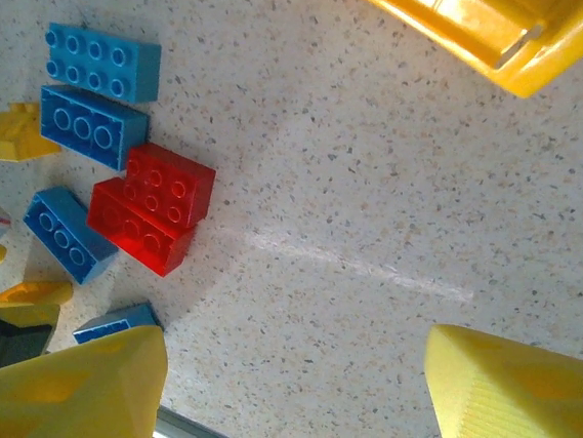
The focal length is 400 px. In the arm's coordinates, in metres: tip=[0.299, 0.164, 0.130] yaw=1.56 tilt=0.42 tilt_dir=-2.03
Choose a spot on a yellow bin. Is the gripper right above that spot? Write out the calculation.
Yellow bin: at (519, 11)
Going straight down, the gripper lands at: (382, 201)
Gap right in the picture ≈ 0.046 m
Gap up in the picture ≈ 0.079 m
Picture right, in the arm's axes = (cos(yaw), sin(yaw)) = (cos(1.56), sin(1.56)) = (0.011, 1.000)
Picture up, in the arm's axes = (-sin(yaw), cos(yaw)) = (-1.000, 0.011)
Move = gap right × picture right + gap up × picture up = 0.046 × (0.011, 1.000) + 0.079 × (-1.000, 0.011) = (-0.078, 0.047) m
New position = tip + move = (0.299, 0.164) + (-0.078, 0.047) = (0.221, 0.211) m
Length of the move = √((-0.078)² + 0.047²) = 0.091 m
Lined up (within 0.02 m)? 0.091 ≥ 0.02, so no
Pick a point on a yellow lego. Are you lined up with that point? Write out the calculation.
Yellow lego: at (12, 140)
Going straight down, the gripper lands at: (382, 201)
Gap right in the picture ≈ -0.223 m
Gap up in the picture ≈ 0.027 m
Picture right, in the arm's axes = (cos(yaw), sin(yaw)) = (cos(1.56), sin(1.56)) = (0.011, 1.000)
Picture up, in the arm's axes = (-sin(yaw), cos(yaw)) = (-1.000, 0.011)
Move = gap right × picture right + gap up × picture up = -0.223 × (0.011, 1.000) + 0.027 × (-1.000, 0.011) = (-0.029, -0.223) m
New position = tip + move = (0.299, 0.164) + (-0.029, -0.223) = (0.270, -0.059) m
Length of the move = √((-0.029)² + (-0.223)²) = 0.225 m
Lined up (within 0.02 m)? 0.225 ≥ 0.02, so no
